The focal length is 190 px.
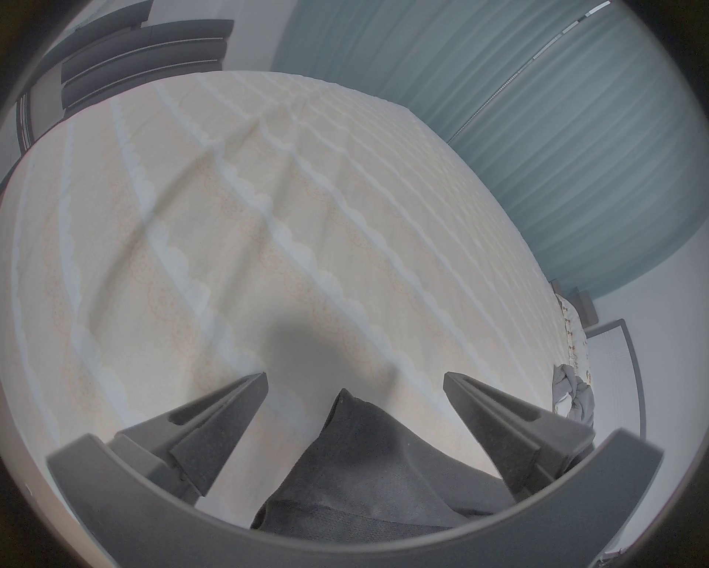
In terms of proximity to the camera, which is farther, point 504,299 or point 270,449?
point 504,299

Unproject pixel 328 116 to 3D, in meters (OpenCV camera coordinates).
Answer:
(-0.045, -0.302, 0.276)

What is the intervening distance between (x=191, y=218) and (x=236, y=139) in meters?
0.117

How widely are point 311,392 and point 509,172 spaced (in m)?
1.481

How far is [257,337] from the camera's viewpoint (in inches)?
4.16

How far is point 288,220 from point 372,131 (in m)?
0.338

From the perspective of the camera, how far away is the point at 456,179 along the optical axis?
48.1cm

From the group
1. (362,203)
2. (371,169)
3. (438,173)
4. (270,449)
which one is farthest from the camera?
(438,173)

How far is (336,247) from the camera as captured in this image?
0.161m

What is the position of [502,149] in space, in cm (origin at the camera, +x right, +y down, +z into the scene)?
(90.2, -81.6, 82.1)

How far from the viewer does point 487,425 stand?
0.053 m

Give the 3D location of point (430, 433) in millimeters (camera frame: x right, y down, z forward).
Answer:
(65, 128, 131)

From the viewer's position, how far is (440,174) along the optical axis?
41.3 cm

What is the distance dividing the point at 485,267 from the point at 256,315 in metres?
0.366

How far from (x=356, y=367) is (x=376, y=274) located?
3.19 inches

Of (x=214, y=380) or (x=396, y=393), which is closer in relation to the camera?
(x=214, y=380)

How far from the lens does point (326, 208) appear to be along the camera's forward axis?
174mm

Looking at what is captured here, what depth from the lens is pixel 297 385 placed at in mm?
105

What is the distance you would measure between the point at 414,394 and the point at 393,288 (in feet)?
0.308

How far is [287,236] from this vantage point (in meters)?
0.142

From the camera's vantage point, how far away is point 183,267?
97 mm

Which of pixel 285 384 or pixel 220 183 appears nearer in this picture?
pixel 285 384

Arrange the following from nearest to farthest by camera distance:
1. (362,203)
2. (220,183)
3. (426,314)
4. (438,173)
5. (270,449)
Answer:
(270,449), (220,183), (426,314), (362,203), (438,173)
